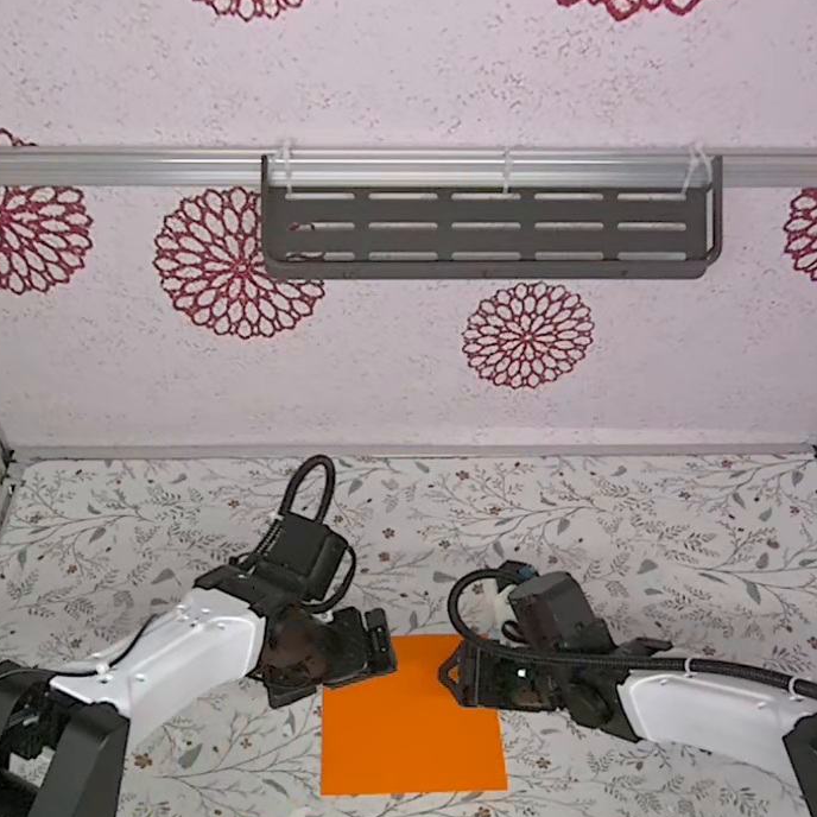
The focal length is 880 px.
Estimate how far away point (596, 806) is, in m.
0.916
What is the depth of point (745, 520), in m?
1.171
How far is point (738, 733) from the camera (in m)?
0.586
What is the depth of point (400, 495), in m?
1.196
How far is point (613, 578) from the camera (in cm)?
110.6
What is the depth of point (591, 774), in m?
0.941
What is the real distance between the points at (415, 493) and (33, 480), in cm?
52.4
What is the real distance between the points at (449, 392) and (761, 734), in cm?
74.7
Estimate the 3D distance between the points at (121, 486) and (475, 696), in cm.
61.2
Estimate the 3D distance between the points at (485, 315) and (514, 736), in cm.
52.6
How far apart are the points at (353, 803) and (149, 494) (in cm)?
52.0
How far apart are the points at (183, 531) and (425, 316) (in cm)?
41.8
